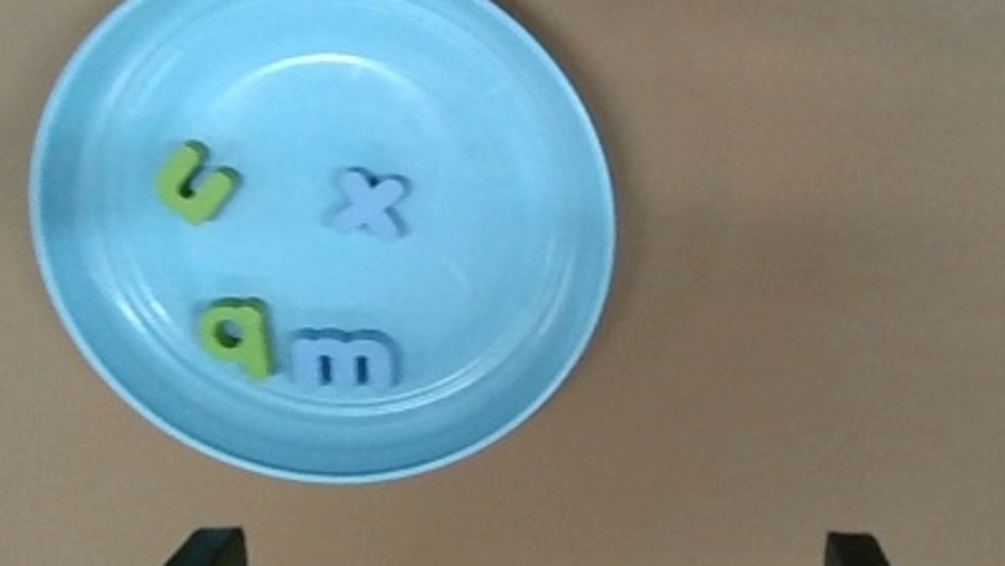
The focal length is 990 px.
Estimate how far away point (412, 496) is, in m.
0.412
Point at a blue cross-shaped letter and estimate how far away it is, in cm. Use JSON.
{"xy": [371, 194], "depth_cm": 35.6}
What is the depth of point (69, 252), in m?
0.344
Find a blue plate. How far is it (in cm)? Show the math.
Position in the image: (321, 186)
Endpoints: (31, 213), (612, 213)
Apparent span = 612 − 31 = 581 px
True span ≈ 19.8 cm
Depth = focal length × true span ÷ apparent span = 990 × 19.8 ÷ 581 = 33.7 cm
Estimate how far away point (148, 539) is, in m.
0.408
